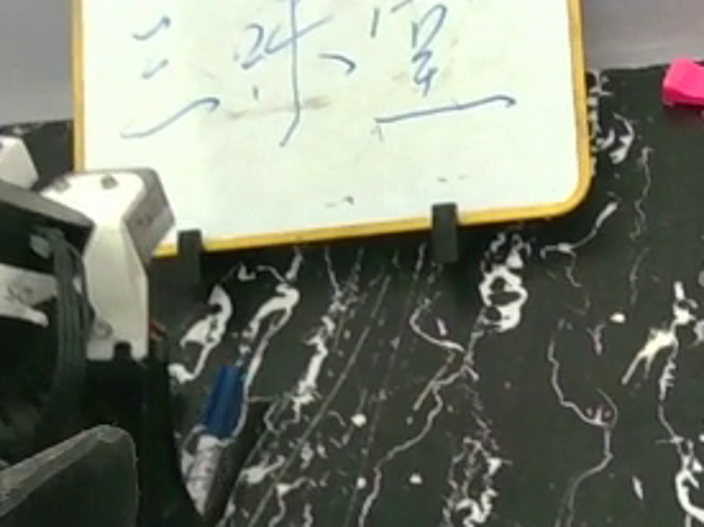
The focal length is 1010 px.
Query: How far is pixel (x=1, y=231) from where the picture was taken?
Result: 28.9 centimetres.
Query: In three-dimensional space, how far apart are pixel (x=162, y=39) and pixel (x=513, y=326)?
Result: 26.8 centimetres.
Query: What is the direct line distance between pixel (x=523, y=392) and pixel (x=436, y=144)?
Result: 14.4 centimetres.
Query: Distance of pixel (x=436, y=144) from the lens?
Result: 53.6 centimetres.
